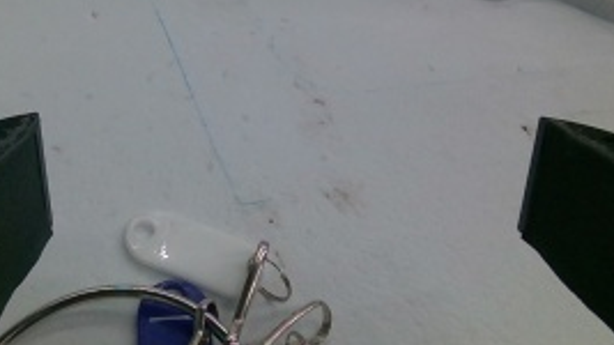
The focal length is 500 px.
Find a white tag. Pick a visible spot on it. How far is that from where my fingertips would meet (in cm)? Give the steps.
Where the fingertips would meet: pixel (277, 141), depth: about 11.4 cm
White tag: pixel (175, 244), depth: about 17.3 cm
Ahead = object depth - fingertip depth = 17.3 - 11.4 = 5.9 cm
Right of the fingertips: about -3.0 cm
Down from the fingertips: about 4.0 cm
Straight-line distance = sqrt(ahead^2 + right^2 + down^2) = sqrt(5.9^2 + (-3.0)^2 + 4.0^2) = 7.7 cm
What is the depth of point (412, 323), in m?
0.171
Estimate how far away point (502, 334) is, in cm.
17.5
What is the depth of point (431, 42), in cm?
30.6
